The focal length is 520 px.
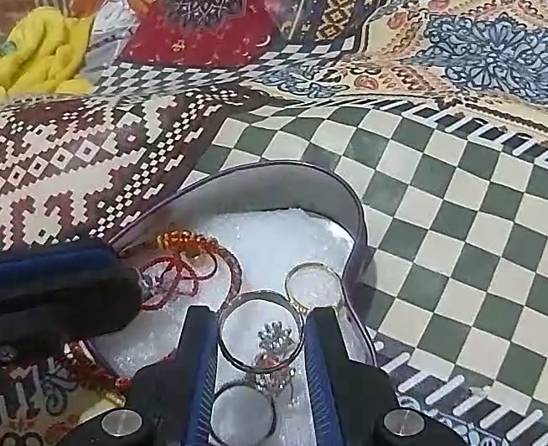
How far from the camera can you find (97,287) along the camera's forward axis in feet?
0.398

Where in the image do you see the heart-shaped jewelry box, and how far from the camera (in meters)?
[352, 220], 0.167 meters

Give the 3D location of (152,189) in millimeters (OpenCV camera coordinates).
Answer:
(-53, -15, 221)

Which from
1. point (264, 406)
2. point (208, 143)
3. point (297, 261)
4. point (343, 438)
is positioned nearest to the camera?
point (343, 438)

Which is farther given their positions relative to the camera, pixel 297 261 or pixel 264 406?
pixel 297 261

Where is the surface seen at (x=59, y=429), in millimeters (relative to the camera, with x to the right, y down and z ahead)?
(-77, 76, 166)

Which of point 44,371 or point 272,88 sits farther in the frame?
point 272,88

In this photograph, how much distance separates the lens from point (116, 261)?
0.131 metres

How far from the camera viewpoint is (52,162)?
237 millimetres

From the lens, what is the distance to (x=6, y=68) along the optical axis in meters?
0.474

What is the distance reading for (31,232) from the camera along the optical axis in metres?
0.224

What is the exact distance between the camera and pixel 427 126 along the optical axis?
0.206m

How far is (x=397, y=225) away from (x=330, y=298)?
0.049 metres

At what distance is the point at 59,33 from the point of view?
532 millimetres

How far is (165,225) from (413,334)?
92 millimetres

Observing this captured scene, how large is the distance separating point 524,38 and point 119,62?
0.372 m

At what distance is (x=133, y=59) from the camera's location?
478 millimetres

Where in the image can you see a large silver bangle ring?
(256,331)

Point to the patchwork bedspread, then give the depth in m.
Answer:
[519,247], 0.174 m

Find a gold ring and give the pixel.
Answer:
(313, 286)

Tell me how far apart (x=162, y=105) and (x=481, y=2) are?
0.843 feet
